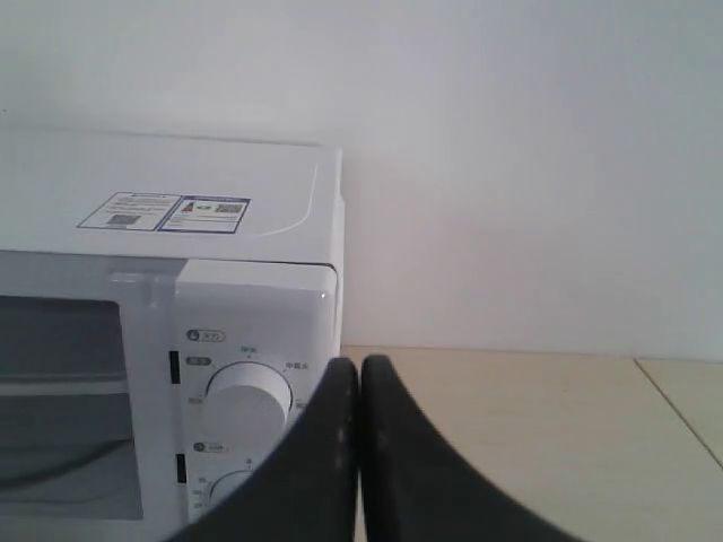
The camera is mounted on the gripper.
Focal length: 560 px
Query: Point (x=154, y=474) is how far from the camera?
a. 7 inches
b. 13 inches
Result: b. 13 inches
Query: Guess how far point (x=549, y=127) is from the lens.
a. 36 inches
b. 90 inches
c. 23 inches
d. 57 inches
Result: c. 23 inches
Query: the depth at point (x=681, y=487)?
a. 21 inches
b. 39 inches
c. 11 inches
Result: a. 21 inches
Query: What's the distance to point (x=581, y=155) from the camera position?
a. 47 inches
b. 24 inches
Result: b. 24 inches
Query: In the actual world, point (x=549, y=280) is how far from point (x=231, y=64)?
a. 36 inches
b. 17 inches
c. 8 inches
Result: b. 17 inches
